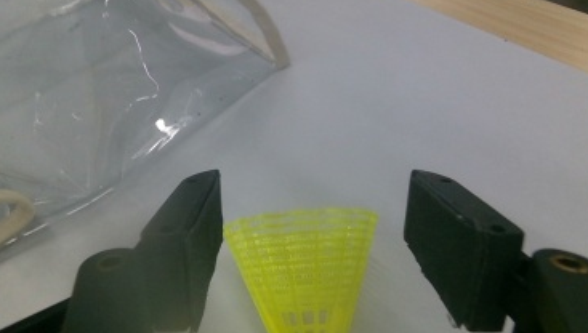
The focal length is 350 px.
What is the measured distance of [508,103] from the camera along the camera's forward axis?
21.4 cm

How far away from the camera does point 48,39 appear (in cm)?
27.6

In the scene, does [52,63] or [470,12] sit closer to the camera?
[52,63]

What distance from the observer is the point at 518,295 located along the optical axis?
6.9cm

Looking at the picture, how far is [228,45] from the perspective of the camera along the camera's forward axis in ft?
0.848

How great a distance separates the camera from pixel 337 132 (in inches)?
8.30

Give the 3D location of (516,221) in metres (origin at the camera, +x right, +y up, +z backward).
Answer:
(0.109, -0.027, -0.173)

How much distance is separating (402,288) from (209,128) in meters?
0.143

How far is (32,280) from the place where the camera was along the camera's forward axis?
0.168m

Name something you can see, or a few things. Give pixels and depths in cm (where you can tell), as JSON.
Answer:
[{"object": "clear bag", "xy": [64, 85]}, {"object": "shuttlecock", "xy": [308, 293], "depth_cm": 12.2}]

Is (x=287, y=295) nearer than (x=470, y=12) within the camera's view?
Yes

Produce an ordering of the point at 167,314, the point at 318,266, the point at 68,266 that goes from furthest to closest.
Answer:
the point at 68,266 > the point at 318,266 > the point at 167,314

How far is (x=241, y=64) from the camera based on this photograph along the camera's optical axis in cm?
24.7

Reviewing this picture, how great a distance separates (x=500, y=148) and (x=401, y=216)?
73mm

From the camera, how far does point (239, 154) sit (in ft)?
0.676

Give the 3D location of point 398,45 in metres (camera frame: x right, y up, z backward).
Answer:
(0.073, 0.085, -0.249)

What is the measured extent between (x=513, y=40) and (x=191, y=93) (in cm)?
25.1

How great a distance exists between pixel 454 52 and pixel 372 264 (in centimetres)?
16.3
